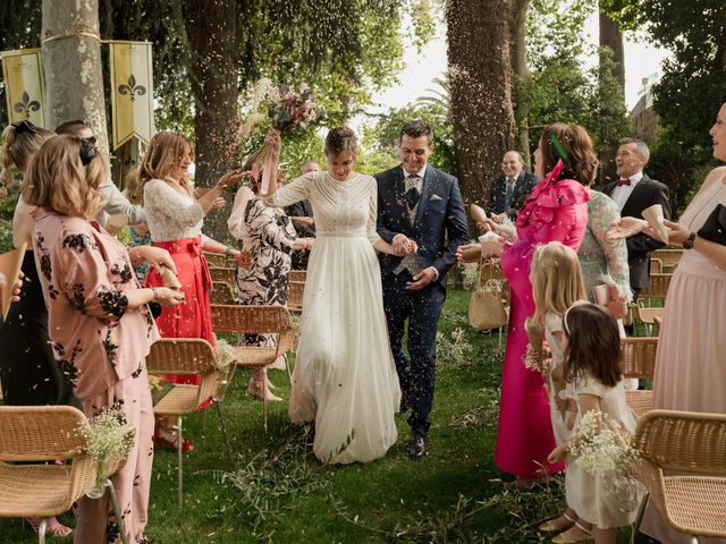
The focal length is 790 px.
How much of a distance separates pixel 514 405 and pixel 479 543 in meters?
0.91

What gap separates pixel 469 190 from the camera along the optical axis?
41.4 feet

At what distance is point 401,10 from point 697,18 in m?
9.52

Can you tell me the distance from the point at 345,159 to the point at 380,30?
13.4 meters

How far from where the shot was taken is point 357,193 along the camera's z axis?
5.33 metres

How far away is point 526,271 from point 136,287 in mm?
2181

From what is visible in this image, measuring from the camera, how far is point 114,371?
132 inches

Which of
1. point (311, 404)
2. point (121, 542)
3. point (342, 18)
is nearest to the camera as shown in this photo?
point (121, 542)

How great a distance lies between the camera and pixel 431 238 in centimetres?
538

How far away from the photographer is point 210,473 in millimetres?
5117

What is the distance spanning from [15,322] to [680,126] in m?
21.3

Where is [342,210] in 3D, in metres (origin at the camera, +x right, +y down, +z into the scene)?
(-0.14, -0.41, 5.27)

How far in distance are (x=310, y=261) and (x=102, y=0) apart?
8.52 metres

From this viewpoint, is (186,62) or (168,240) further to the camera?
(186,62)

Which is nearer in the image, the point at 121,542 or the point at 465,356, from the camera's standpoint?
the point at 121,542

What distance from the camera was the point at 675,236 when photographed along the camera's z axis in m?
3.39

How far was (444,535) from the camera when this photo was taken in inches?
159

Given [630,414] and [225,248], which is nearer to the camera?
[630,414]

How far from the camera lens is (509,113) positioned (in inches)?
494

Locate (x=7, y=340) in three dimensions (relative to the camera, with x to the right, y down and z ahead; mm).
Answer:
(-1848, 357, 4098)

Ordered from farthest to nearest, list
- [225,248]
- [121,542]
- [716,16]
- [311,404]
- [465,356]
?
[716,16] > [465,356] > [225,248] > [311,404] > [121,542]

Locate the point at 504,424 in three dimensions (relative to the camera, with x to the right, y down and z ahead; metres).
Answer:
(0.84, 0.90, 4.66)

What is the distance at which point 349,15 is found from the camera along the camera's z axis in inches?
610
